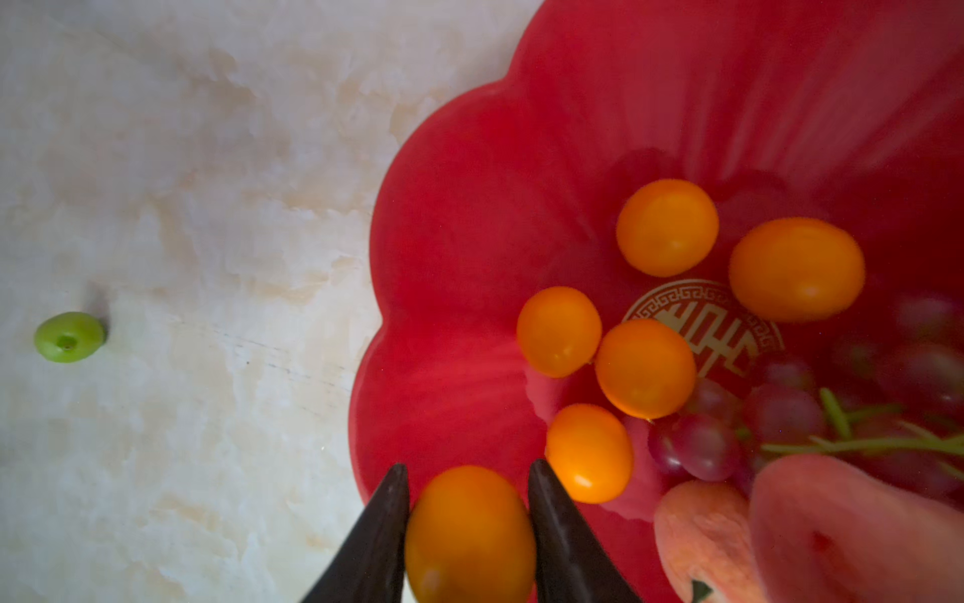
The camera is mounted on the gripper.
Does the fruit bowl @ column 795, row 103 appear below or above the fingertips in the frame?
above

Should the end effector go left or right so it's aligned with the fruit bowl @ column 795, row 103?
right

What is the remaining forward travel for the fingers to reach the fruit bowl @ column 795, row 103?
6.0 centimetres

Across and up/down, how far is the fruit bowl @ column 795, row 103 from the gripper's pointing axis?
right by 10.7 centimetres; up by 8.8 centimetres

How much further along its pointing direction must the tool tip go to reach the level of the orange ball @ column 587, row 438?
2.3 centimetres

